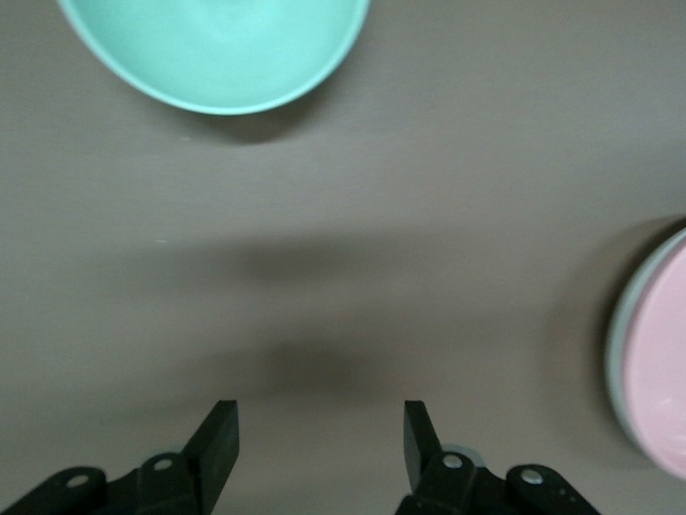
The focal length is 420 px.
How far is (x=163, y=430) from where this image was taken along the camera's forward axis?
0.265 metres

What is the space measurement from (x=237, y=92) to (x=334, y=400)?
0.199 meters

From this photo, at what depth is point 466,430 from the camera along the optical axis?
0.978ft

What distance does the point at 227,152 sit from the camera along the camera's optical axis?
244mm

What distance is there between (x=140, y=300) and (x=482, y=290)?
220 millimetres

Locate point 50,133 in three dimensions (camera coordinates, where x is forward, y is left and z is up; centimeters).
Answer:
(22.9, 16.5, 7.2)

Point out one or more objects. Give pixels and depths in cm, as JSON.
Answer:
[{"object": "mint green bowl", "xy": [218, 52], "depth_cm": 22.4}, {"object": "flat round pink plastic plate", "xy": [656, 370], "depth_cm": 30.5}]

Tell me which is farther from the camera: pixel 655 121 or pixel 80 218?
pixel 655 121

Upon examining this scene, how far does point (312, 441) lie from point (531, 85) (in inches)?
10.83

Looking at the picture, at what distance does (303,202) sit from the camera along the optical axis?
0.255 m

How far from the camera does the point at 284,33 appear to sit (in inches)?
8.78

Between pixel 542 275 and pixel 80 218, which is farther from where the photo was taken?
pixel 542 275

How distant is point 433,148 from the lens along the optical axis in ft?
0.858

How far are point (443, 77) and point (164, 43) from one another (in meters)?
0.160

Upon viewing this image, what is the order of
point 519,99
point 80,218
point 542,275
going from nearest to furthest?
point 80,218 → point 519,99 → point 542,275

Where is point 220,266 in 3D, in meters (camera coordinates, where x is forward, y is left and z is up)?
(0.254, 0.077, -0.003)

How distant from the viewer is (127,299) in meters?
0.249

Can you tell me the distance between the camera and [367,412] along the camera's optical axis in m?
0.284
